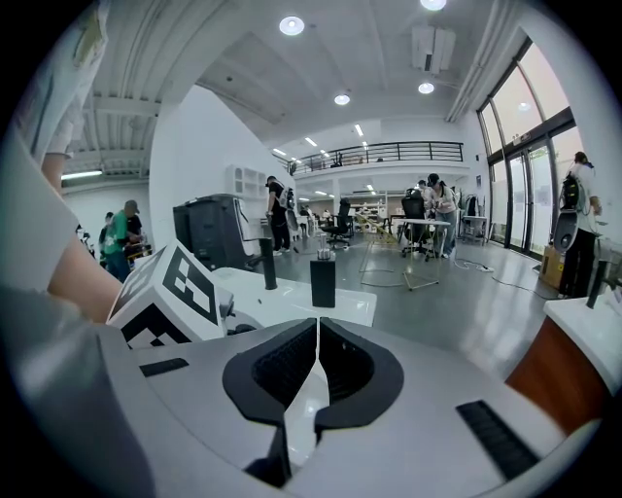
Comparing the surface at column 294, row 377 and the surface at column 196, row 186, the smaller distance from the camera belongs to the surface at column 294, row 377.
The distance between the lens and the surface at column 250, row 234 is 1.87 m.
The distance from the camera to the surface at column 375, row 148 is 4.60 m.
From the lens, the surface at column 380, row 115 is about 3.74 m away.
